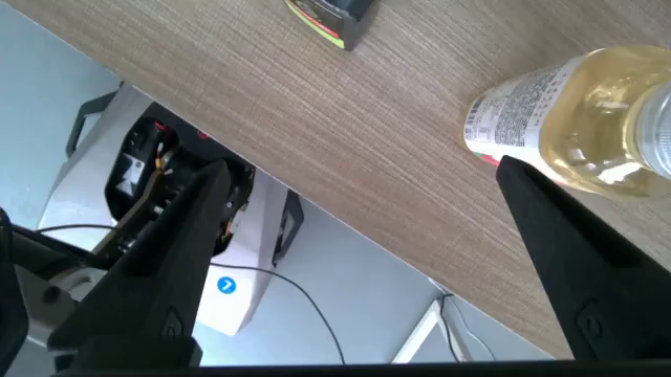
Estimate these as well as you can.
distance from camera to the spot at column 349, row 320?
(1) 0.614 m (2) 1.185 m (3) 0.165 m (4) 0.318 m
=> 2
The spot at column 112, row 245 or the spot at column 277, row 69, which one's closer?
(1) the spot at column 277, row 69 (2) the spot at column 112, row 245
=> 1
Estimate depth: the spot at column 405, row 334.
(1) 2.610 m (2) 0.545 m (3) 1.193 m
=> 3
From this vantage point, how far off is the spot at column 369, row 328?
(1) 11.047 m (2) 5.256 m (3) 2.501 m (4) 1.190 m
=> 4
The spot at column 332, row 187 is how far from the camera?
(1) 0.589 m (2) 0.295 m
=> 2
